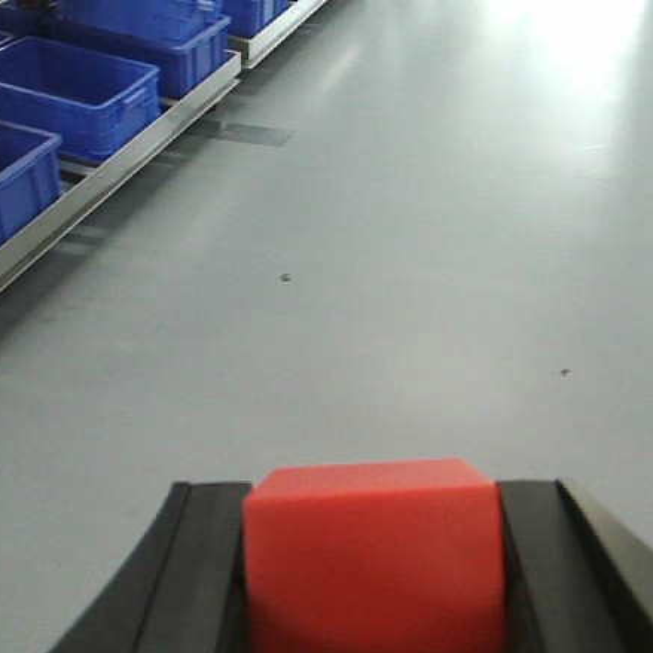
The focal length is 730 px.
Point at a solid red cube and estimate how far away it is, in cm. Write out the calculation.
Location: (375, 558)
Endpoints: (249, 593), (503, 585)
Apparent size = sqrt((503 - 249)^2 + (593 - 585)^2) = 254 px
Actual size: about 3.5 cm
Depth = focal length * actual size / apparent size = 730 * 3.5 / 254 = 10.1 cm
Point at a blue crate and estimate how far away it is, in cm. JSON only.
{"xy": [70, 107], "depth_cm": 185.1}
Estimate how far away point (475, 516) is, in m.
0.104
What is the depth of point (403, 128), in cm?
254.8
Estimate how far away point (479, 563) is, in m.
0.103
